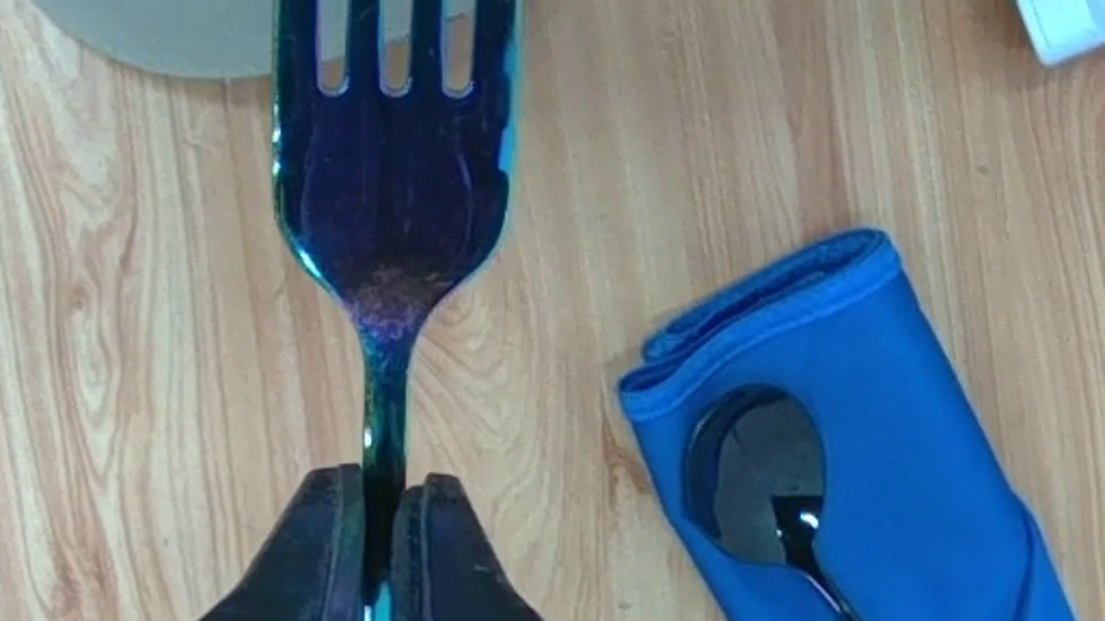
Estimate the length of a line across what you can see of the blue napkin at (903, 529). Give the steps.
Real span ≈ 8.1 cm
Edges: (728, 619), (1004, 478)
Span in pixels = √((1004 − 728)² + (619 − 478)²) = 310 px
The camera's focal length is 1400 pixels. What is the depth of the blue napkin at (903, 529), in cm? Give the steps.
Distance = focal length × real span / span in pixels = 1400 × 8.1 / 310 = 36.6 cm
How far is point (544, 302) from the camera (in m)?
0.35
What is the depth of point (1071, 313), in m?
0.38
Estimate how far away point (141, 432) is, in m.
0.34
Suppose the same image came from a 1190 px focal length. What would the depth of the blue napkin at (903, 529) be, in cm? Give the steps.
Distance = focal length × real span / span in pixels = 1190 × 8.1 / 310 = 31.1 cm
